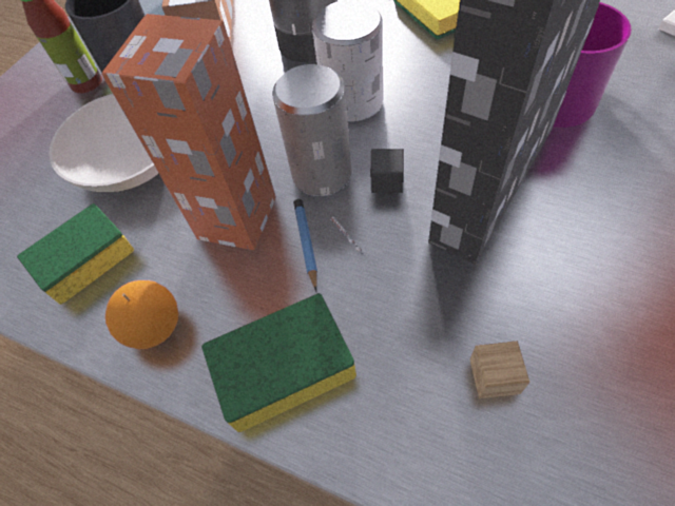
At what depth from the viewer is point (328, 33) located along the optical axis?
0.508 m

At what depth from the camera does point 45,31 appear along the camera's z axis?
58.7cm

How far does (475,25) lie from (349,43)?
0.236 meters

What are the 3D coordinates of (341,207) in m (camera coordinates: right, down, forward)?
(0.004, -0.048, 0.528)

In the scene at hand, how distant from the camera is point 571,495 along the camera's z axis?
1.210ft

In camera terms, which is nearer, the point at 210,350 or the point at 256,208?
the point at 210,350

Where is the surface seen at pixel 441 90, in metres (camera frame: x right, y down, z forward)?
(0.126, -0.198, 0.610)

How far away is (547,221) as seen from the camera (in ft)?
1.630

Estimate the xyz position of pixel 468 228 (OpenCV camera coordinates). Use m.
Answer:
(0.115, -0.022, 0.439)

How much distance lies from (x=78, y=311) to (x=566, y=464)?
0.451m

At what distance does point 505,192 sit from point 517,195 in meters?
0.090

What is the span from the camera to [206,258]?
1.663 ft

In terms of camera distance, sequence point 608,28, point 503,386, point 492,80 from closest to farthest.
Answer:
point 492,80
point 503,386
point 608,28

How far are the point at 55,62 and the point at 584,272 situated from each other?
656 mm

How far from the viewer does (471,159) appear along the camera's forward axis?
37.3 centimetres

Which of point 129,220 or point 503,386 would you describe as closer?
point 503,386

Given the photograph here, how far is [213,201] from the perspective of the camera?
448 mm

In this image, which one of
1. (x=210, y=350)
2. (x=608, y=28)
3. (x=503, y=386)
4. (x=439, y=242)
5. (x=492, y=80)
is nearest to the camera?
(x=492, y=80)

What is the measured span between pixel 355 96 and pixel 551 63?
0.831 ft

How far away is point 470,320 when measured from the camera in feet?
1.469

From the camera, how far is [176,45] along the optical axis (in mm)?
354

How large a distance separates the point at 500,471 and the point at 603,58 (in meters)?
0.395
